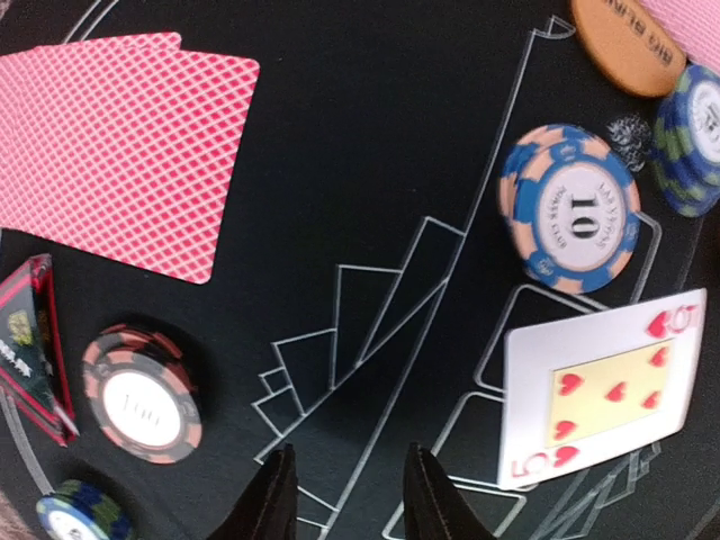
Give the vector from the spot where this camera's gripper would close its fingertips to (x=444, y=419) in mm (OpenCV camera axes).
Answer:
(29, -7, 16)

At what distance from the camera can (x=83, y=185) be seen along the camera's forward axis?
96mm

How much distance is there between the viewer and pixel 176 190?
3.80 inches

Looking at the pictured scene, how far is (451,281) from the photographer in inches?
4.00

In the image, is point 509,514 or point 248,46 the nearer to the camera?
point 248,46

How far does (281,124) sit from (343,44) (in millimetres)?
27

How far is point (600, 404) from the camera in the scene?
0.109 metres

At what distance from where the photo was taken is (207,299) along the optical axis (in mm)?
103

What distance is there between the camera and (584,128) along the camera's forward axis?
0.093 meters

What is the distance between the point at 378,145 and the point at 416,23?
3.7 cm

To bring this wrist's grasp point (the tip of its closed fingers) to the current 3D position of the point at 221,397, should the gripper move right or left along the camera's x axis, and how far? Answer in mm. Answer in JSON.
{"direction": "left", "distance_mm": 39}

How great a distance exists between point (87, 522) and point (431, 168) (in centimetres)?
17.3

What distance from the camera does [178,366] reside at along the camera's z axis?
10.0 cm

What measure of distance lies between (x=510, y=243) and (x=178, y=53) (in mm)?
107

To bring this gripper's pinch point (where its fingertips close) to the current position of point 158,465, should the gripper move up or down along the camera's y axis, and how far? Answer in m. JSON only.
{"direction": "down", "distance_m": 0.017}

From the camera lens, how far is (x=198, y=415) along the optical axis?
0.324 feet

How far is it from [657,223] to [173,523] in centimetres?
20.8

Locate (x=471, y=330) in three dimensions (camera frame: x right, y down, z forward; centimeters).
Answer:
(3.4, 1.7, 10.4)

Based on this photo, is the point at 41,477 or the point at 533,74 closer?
the point at 533,74

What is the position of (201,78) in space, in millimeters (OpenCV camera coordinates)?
(-40, -52, 91)

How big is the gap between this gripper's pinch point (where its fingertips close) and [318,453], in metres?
0.021

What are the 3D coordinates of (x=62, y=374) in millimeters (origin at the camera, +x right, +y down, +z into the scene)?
(-101, 36, 107)

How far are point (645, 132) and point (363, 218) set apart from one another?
96 millimetres

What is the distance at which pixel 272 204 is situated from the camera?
0.321 ft
